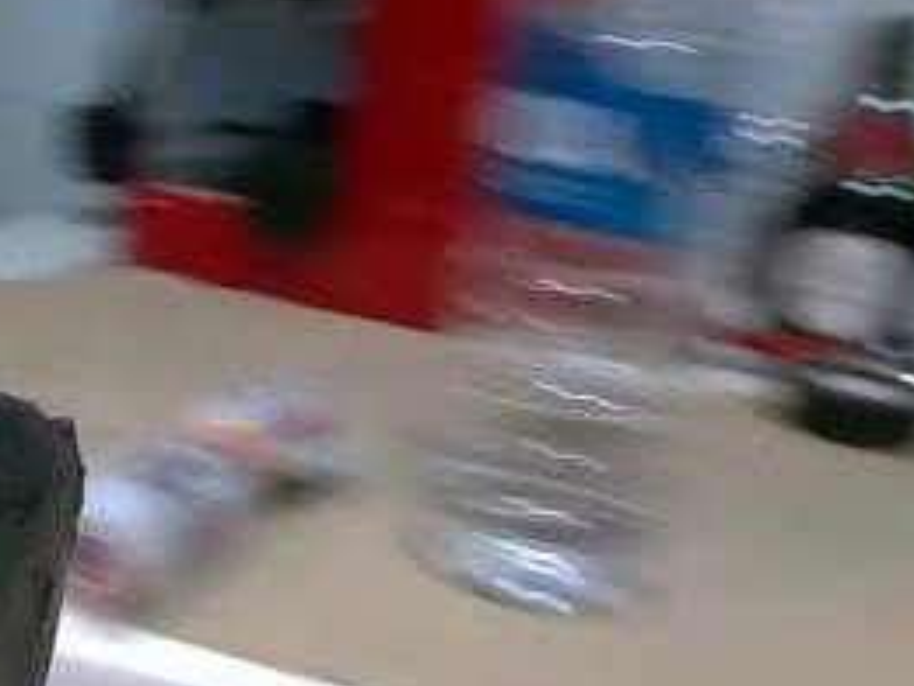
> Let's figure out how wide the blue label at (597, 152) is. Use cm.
About 5.3 cm.
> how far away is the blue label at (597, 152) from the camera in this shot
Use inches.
About 12.8 in from the camera.
